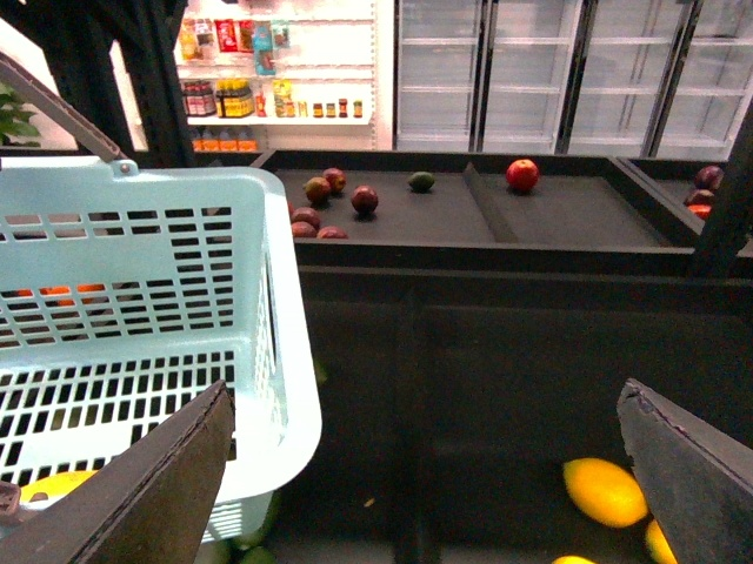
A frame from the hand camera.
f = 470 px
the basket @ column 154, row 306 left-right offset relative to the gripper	Left by 22.4cm.
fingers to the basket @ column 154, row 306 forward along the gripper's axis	30.5cm.
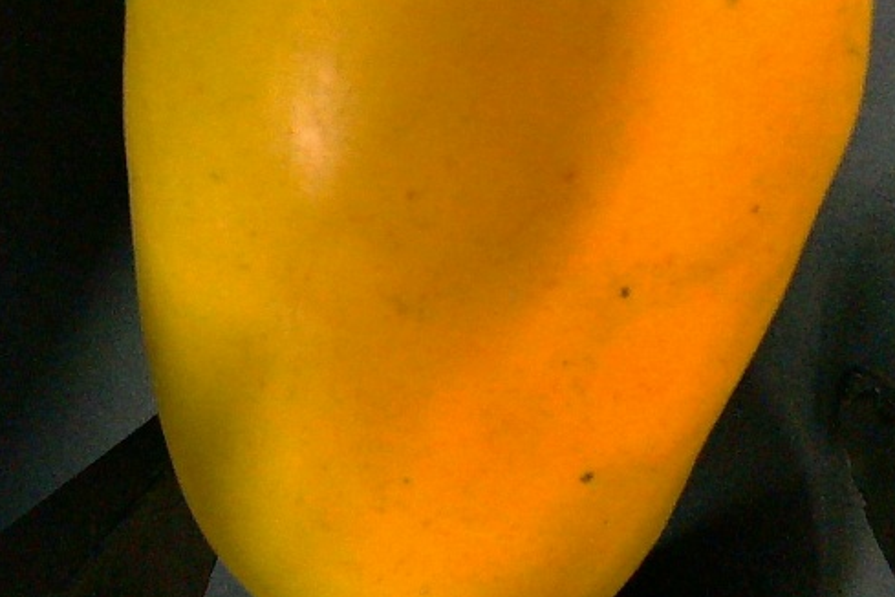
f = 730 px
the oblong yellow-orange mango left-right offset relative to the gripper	Left by 0.5cm.
